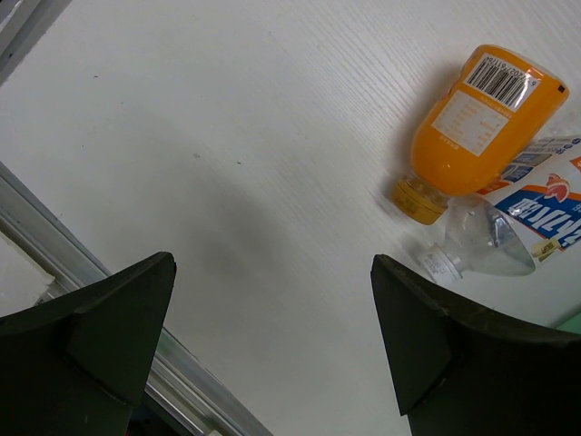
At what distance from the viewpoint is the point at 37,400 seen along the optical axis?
0.227ft

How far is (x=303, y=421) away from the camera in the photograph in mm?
341

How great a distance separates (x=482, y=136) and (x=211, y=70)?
20.1 centimetres

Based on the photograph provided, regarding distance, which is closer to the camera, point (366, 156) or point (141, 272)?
point (141, 272)

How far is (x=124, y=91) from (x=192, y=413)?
30.6 cm

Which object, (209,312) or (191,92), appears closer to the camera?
(191,92)

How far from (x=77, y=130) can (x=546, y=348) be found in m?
0.34

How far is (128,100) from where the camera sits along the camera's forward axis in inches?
11.42

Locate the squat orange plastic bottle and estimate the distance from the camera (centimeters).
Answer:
[486, 113], 21.3 centimeters

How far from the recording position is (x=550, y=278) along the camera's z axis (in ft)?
0.97

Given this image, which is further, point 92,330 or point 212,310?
point 212,310

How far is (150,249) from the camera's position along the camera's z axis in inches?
12.41

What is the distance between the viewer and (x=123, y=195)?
0.31m

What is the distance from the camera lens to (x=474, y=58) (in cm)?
22.1

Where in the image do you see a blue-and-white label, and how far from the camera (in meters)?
[549,211], 0.225 meters

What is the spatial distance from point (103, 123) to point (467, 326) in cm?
30.9

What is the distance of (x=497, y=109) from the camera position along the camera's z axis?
209 mm

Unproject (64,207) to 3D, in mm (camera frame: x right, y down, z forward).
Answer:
(-193, -12, 312)

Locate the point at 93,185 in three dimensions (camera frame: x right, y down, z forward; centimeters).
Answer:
(-16.5, -3.1, 30.7)
